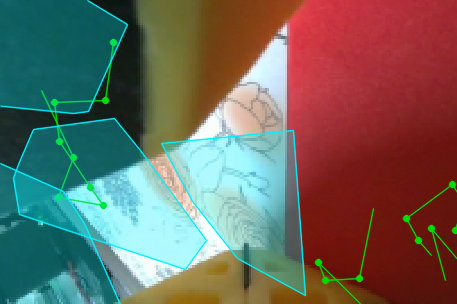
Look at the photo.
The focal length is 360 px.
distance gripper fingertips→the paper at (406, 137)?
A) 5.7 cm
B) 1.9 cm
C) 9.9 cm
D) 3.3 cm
A
